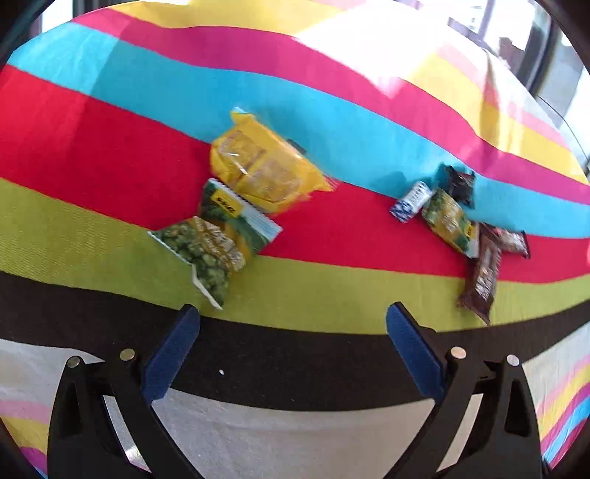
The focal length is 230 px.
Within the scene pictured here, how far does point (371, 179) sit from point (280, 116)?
8.7cm

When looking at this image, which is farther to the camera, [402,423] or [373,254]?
[373,254]

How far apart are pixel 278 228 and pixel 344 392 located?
10.6 centimetres

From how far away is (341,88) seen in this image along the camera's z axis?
0.462 ft

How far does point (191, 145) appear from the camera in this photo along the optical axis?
13.1 cm

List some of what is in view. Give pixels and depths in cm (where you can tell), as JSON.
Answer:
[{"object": "black pack", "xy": [459, 182], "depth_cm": 17.2}, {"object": "small blue-white pack", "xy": [411, 201], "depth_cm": 15.9}, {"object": "green bar pack", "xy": [450, 221], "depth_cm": 15.8}, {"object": "yellow packet", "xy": [264, 166], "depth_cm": 11.7}, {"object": "green pea packet", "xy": [207, 243]}]

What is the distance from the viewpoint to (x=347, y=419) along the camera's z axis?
96mm

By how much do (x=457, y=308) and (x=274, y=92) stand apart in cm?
21.5

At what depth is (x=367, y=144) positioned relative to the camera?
0.527 feet

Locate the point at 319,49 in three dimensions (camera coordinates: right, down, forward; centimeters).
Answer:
(1.9, -14.7, 12.6)

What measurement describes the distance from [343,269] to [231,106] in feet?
0.45

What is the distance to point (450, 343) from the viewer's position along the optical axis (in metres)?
0.12

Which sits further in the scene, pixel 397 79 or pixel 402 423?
pixel 397 79

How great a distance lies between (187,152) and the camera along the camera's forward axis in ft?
0.42

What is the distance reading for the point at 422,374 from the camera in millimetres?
68

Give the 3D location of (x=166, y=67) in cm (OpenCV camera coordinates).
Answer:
(-9.7, -13.3, 11.3)

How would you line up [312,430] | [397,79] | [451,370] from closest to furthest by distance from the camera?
1. [451,370]
2. [312,430]
3. [397,79]

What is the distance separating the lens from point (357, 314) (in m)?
0.13
